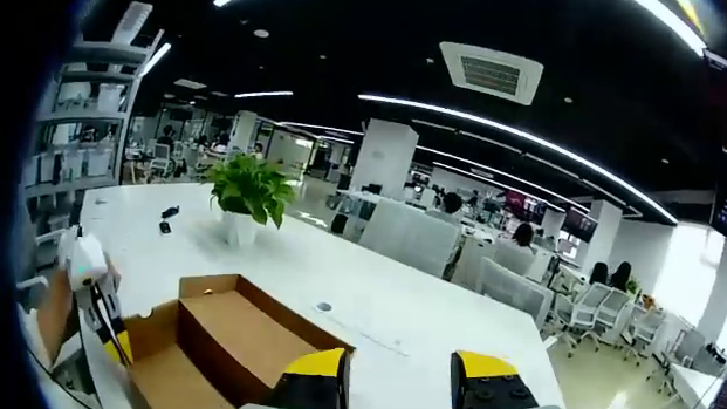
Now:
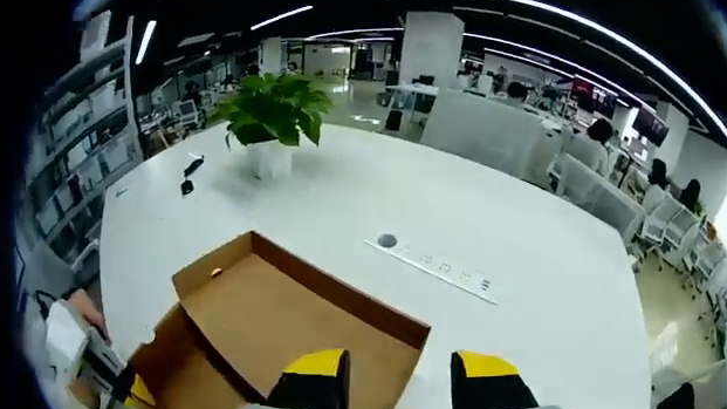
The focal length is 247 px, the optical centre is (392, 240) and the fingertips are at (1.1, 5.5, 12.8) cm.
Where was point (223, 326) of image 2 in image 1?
[219, 327]
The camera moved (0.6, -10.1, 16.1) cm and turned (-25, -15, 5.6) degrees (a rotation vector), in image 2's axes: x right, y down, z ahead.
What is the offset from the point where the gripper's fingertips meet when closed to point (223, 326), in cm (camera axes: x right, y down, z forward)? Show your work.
Match in image 1: (219, 327)
Lens distortion: too large to triangulate
Depth by eye: about 22.9 cm
Right of the camera: about -20.1 cm
Down from the camera: about 10.1 cm
Offset = (right, down, depth) - fingertips = (-20.1, 10.1, 22.9) - (1.1, 5.5, 12.8) = (-21.2, 4.6, 10.1) cm
Between the fingers? no
